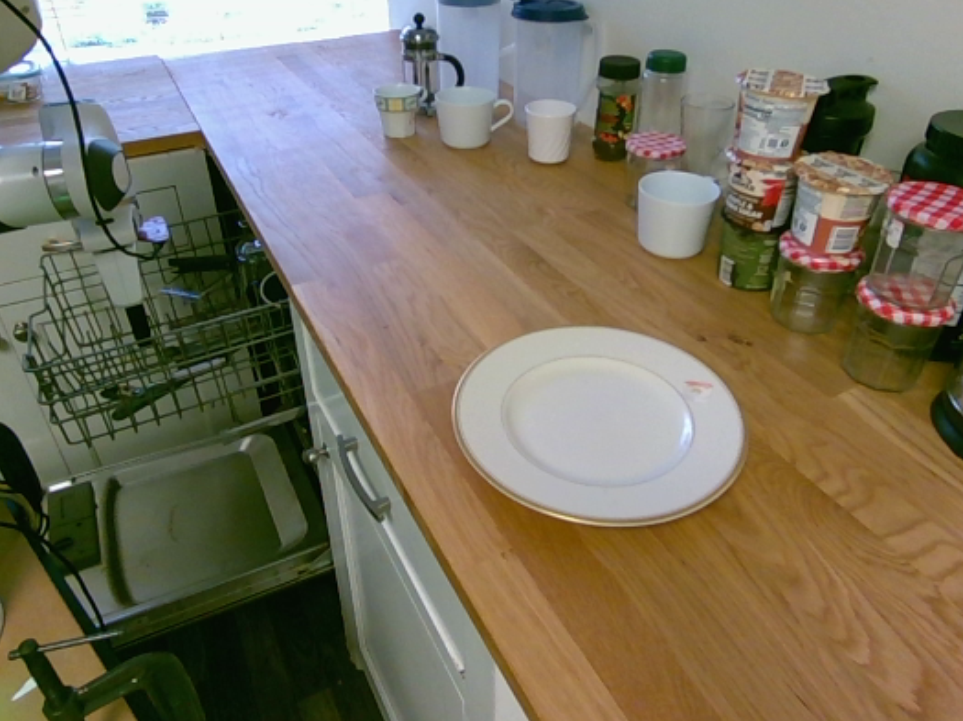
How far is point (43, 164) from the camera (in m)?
0.803
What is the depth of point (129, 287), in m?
0.917
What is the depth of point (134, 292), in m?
0.922
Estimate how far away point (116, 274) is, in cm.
90.6
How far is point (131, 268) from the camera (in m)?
0.912
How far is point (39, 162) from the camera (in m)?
0.803
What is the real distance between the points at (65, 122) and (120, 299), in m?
0.229
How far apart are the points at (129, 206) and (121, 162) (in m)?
0.094
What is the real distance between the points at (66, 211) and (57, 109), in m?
0.137
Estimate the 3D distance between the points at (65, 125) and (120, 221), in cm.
13.3
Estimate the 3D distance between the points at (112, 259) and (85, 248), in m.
0.034
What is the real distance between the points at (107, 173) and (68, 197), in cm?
5.0
